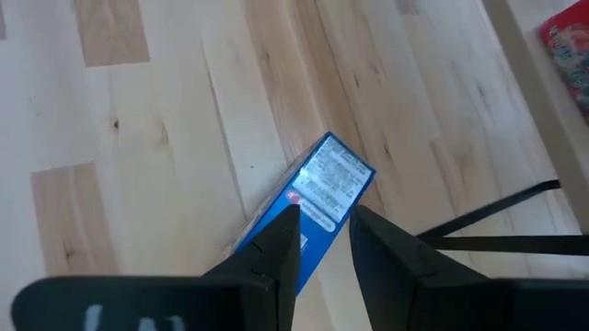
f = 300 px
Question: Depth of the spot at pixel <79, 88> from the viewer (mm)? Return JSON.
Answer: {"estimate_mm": 219}

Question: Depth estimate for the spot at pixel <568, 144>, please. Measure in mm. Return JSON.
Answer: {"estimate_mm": 150}

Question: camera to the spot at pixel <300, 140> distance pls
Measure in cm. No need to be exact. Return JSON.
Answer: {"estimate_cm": 27}

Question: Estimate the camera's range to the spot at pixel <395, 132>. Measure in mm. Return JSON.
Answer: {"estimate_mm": 298}

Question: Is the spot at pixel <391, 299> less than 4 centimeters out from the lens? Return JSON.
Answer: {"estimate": false}

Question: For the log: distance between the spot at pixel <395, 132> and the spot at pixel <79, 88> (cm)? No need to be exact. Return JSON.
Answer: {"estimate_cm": 27}

